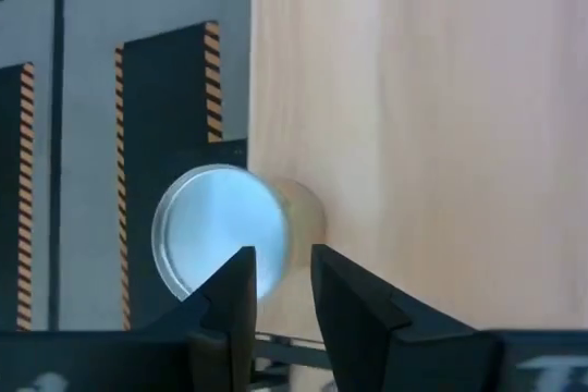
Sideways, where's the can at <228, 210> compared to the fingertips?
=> 0.020 meters left.
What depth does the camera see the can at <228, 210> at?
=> 0.155 meters.
